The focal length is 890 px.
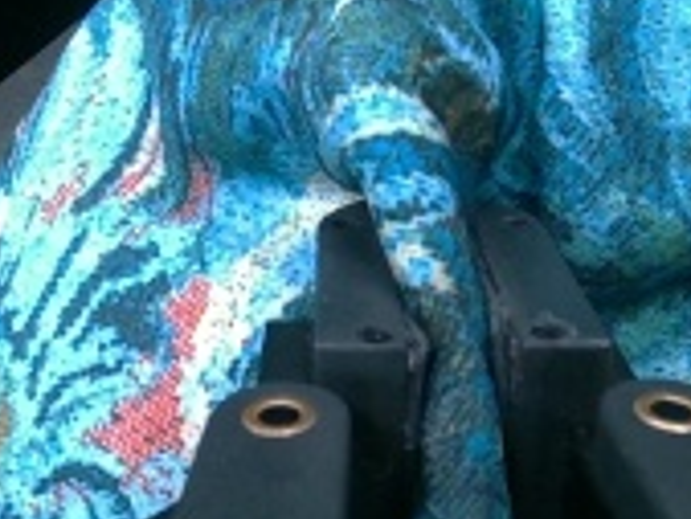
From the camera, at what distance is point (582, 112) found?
103 millimetres

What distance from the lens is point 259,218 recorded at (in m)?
0.104

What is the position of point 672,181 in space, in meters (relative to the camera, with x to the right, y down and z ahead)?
(0.039, -0.009, 0.105)

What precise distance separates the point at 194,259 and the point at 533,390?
4.5 cm

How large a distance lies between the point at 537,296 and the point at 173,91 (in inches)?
2.28

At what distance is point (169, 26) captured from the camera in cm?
12.2

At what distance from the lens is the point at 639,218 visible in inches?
4.12

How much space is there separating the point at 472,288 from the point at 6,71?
1.641 meters

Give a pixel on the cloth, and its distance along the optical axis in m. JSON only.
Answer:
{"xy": [459, 67], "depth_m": 0.097}

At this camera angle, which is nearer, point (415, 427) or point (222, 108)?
point (415, 427)

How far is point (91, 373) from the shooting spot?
0.327ft

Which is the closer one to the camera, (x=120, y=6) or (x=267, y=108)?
(x=267, y=108)

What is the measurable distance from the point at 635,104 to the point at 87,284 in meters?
0.070

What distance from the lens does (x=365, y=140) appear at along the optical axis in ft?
0.296

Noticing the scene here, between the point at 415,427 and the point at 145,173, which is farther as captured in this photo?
the point at 145,173

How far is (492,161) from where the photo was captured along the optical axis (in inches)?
4.18

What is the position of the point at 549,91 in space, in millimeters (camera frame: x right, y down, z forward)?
(24, -20, 105)

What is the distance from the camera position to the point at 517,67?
10.6cm
